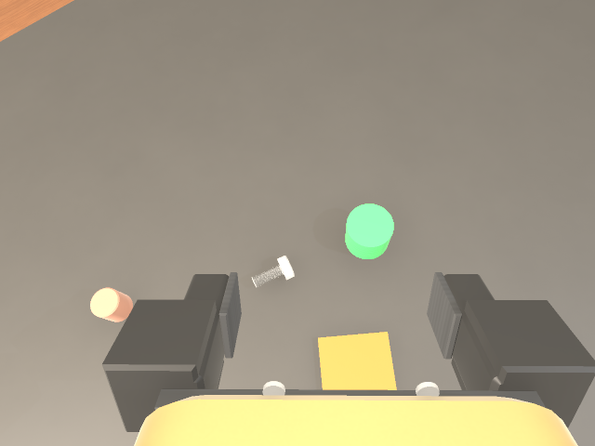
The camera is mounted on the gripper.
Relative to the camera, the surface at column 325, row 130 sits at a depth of 39.1 centimeters.
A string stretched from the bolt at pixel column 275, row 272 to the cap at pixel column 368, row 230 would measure 8.2 centimeters.
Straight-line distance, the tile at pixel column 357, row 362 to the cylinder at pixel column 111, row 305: 19.5 centimeters.
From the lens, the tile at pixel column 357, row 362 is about 30.3 centimeters away.
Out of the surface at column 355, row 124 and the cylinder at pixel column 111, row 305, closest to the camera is the cylinder at pixel column 111, row 305.
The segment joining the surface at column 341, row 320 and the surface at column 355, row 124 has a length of 18.7 centimeters.
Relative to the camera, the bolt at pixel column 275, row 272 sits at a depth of 32.7 centimeters.
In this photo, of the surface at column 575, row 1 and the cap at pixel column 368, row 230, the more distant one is the surface at column 575, row 1.
